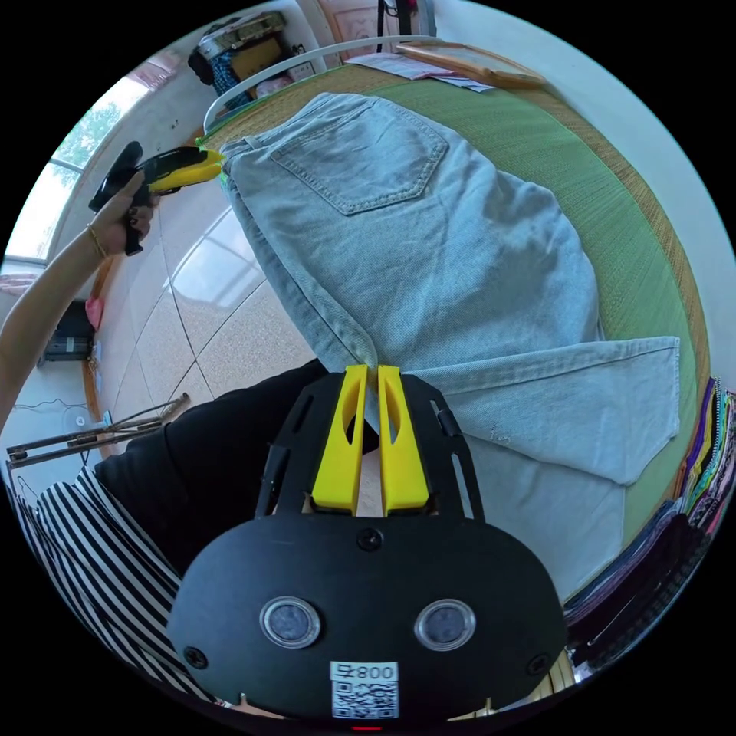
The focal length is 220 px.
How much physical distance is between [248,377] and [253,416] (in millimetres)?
841

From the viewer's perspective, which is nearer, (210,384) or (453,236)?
(453,236)

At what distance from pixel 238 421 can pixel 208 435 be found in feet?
0.144

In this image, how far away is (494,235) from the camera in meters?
0.213

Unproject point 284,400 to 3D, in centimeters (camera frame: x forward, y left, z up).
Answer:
(28.6, 12.3, -3.7)

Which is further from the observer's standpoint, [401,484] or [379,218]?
[379,218]

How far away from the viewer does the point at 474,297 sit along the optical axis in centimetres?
22.5

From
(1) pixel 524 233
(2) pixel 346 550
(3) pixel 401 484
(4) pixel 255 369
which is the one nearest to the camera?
(2) pixel 346 550

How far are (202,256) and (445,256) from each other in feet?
5.374

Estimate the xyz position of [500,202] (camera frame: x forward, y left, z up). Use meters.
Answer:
(0.207, -0.174, 0.232)

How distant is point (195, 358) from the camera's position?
103.4 centimetres

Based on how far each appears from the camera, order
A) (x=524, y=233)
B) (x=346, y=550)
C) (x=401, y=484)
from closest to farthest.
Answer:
1. (x=346, y=550)
2. (x=401, y=484)
3. (x=524, y=233)

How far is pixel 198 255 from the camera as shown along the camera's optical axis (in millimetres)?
1072

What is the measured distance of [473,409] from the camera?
224mm

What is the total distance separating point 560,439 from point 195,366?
1.540 metres

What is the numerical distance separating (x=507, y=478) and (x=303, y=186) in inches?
20.04

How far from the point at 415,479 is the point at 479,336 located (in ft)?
0.697

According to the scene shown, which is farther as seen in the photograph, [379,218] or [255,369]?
[255,369]

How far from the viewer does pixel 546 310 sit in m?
0.224

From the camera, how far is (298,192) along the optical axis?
9.68 inches

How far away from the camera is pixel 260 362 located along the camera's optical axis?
95.4 cm

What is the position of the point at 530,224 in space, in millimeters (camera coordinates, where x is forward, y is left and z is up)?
(211, -223, 211)

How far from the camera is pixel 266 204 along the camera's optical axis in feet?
0.796
